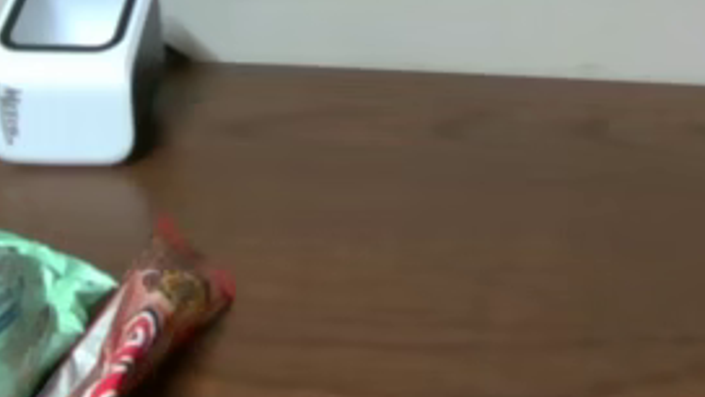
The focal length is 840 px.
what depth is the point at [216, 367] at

approximately 13.8 inches

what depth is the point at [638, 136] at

approximately 20.7 inches

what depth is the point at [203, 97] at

approximately 22.6 inches

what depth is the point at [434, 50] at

approximately 23.8 inches

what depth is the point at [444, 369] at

approximately 13.7 inches

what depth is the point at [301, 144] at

approximately 20.4 inches

